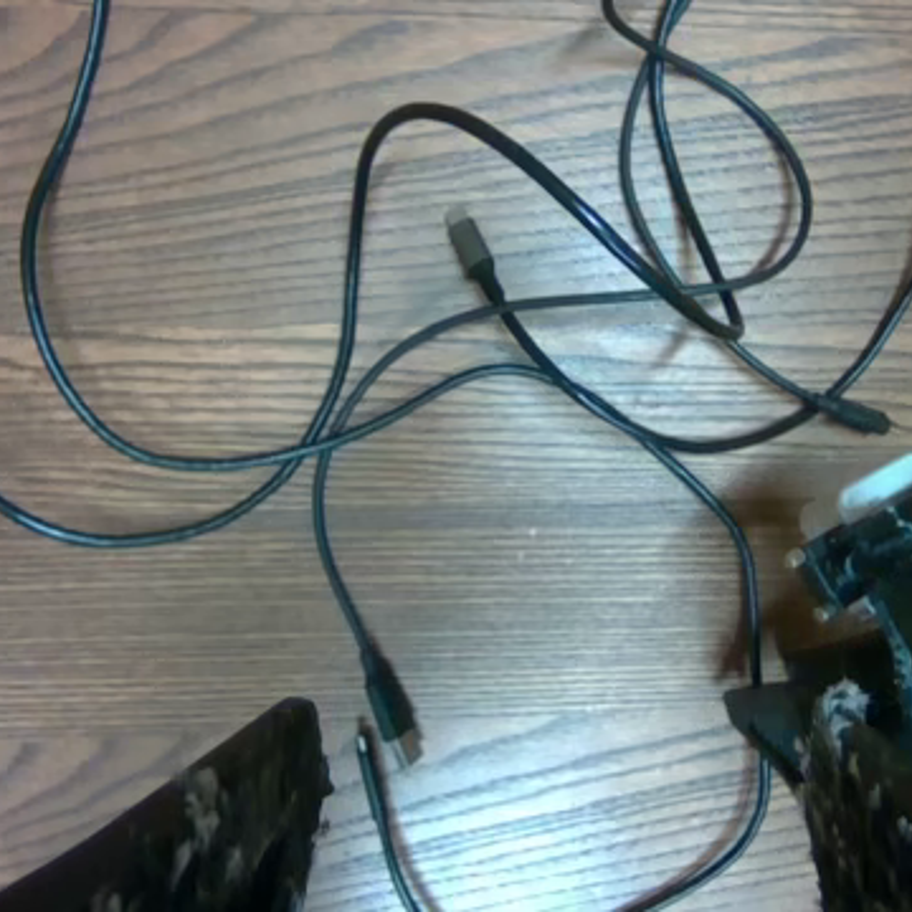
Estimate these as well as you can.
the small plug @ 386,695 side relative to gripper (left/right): left
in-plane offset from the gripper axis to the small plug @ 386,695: 7.7 centimeters left; 16.0 centimeters down
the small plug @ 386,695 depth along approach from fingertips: 18.5 centimeters
